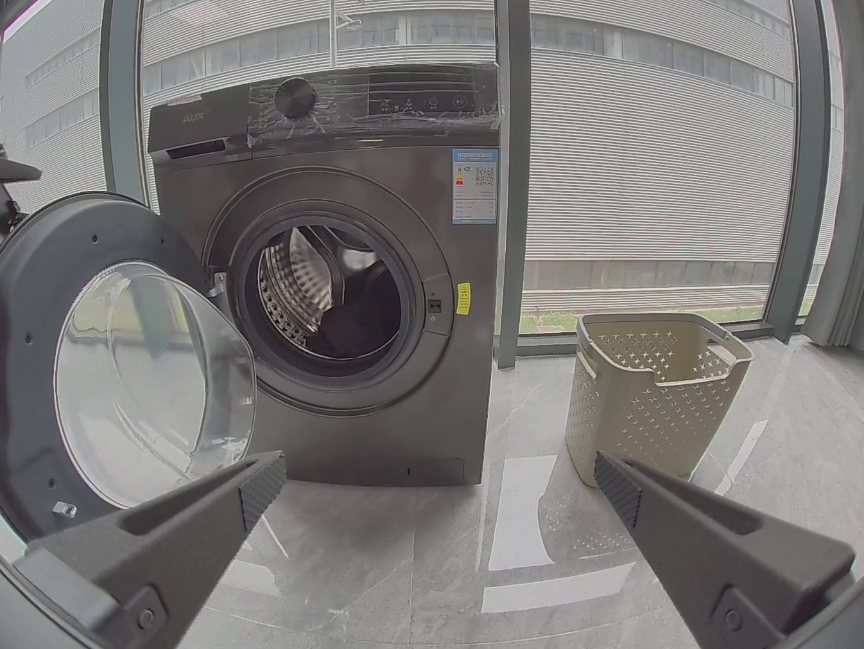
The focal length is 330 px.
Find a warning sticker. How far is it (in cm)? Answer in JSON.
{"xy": [475, 166], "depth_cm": 46.9}
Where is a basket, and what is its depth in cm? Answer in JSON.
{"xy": [676, 392], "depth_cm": 55.6}
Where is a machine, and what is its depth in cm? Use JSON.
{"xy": [334, 204], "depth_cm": 49.1}
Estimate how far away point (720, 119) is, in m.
0.949
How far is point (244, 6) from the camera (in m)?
0.878
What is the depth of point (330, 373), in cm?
61.8
